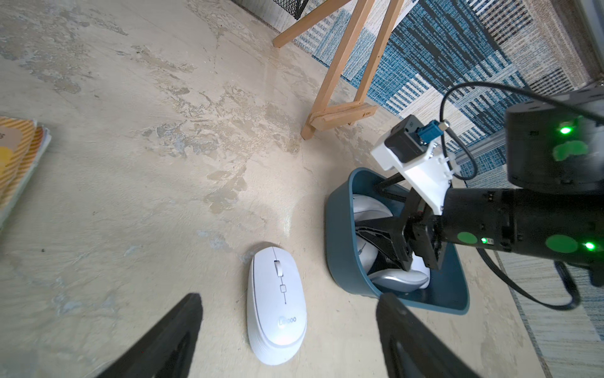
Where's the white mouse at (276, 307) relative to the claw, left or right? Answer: Left for the white mouse at (276, 307).
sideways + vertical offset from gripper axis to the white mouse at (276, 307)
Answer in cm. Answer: Move the gripper 1.4 cm left and 9.4 cm down.
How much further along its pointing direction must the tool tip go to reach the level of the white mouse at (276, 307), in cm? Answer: About 6.3 cm.
